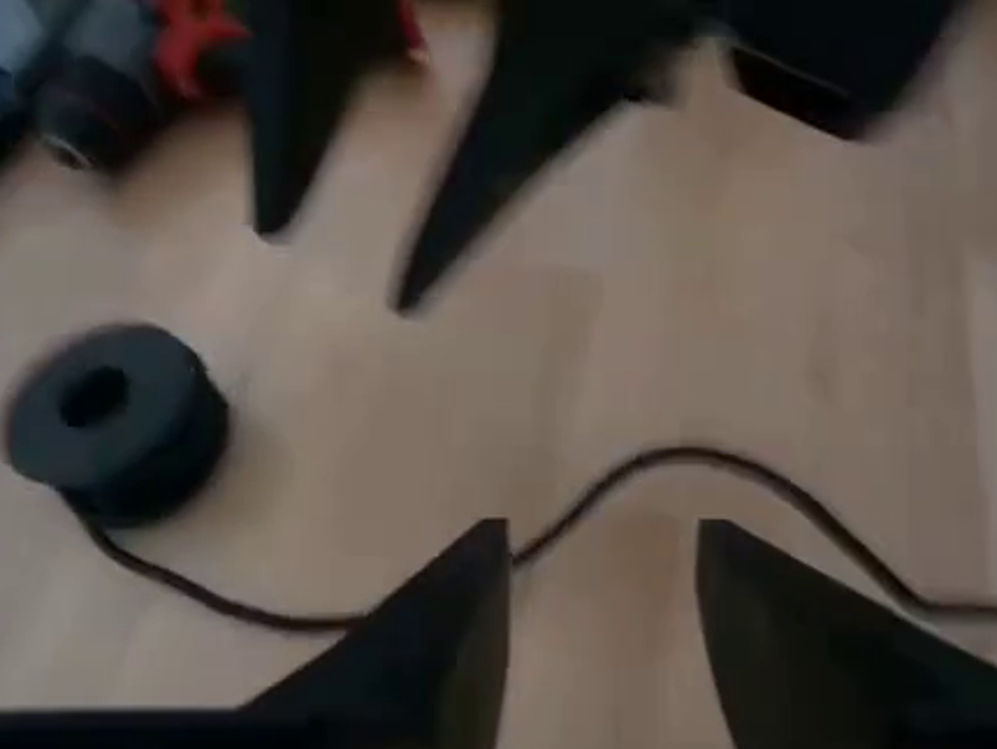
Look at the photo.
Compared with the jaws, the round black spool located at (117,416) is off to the left.
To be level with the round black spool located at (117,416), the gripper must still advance one hundred forty-one millimetres.
